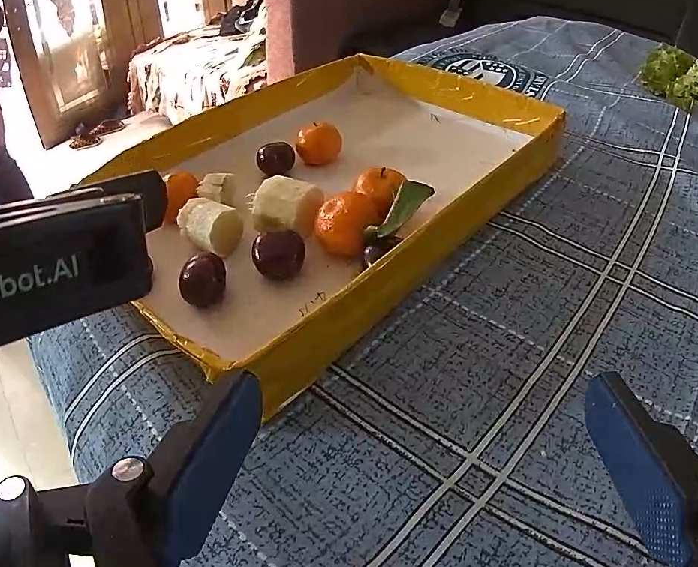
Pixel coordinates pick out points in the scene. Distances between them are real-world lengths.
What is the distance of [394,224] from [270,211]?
7.9 centimetres

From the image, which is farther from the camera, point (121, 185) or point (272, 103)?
point (272, 103)

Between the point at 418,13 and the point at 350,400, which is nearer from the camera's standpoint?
the point at 350,400

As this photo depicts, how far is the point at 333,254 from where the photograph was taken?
0.269 metres

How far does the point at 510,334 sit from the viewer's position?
219mm

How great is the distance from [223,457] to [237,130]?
34.0 centimetres

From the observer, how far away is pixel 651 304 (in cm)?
22.0

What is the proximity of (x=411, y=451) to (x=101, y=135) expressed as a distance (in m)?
2.915

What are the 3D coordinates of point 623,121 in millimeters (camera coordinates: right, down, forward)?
(255, -153, 360)

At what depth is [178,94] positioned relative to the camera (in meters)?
2.015

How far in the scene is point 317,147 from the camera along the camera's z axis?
334mm

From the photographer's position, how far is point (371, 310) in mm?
217

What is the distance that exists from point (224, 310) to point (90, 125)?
10.143 feet

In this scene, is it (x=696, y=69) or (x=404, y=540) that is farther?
(x=696, y=69)

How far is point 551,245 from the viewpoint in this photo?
0.869ft

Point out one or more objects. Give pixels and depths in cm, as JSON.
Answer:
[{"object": "yellow-rimmed tray", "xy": [447, 242], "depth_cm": 24.5}]

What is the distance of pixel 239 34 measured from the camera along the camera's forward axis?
2182mm

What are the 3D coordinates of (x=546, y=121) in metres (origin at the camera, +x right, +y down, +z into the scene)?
(0.157, -0.130, 0.330)
